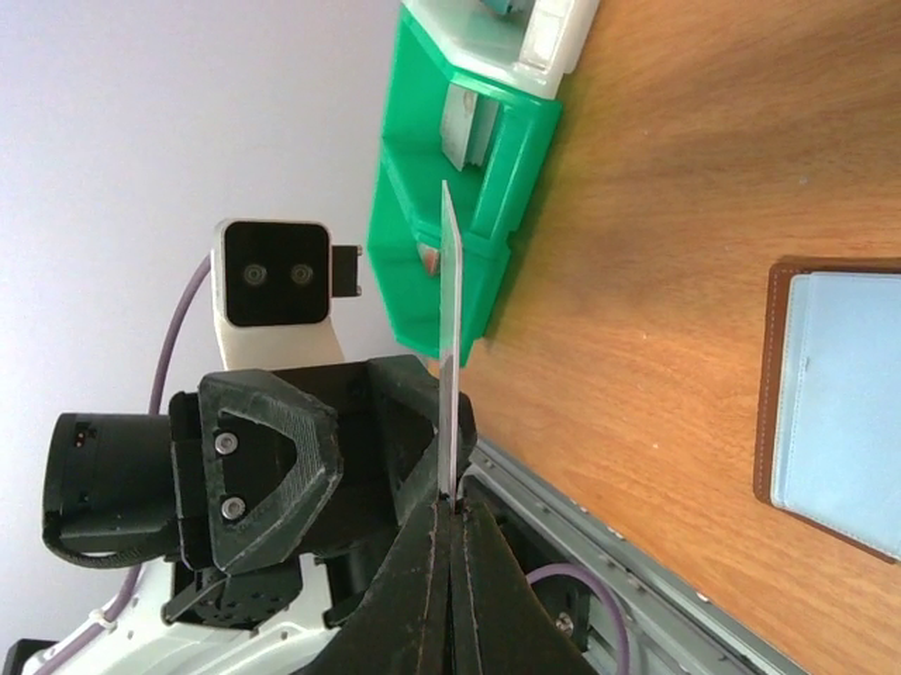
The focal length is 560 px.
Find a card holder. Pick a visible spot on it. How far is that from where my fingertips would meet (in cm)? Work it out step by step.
Where the fingertips would meet: pixel (450, 529), depth ≈ 9.5 cm
Card holder: pixel (821, 474), depth ≈ 20.6 cm
Forward = object depth − fingertip depth = 20.6 − 9.5 = 11.1 cm
Right of the fingertips ≈ 14.0 cm
Down from the fingertips ≈ 1.9 cm
Straight-line distance = √(forward² + right² + down²) = √(11.1² + 14.0² + 1.9²) = 18.0 cm
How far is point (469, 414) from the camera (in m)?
0.162
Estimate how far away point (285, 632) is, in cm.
37.4
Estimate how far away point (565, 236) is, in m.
0.375
